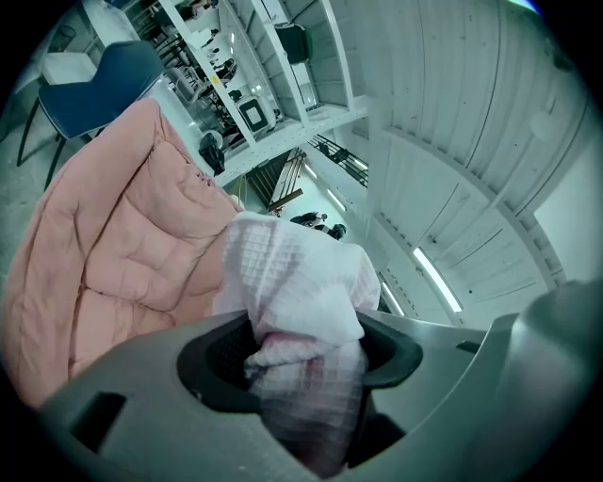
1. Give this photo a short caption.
Gripper view inside a workshop
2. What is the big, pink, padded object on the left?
It looks like a cushioned chair or seat pad.
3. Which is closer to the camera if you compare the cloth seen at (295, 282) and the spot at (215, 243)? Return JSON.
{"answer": "cloth seen at (295, 282)"}
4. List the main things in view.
Cushioned chair, cloth, blue chair, gripper, shelving, ceiling lights
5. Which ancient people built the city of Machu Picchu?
The Inca built Machu Picchu in the 15th century.
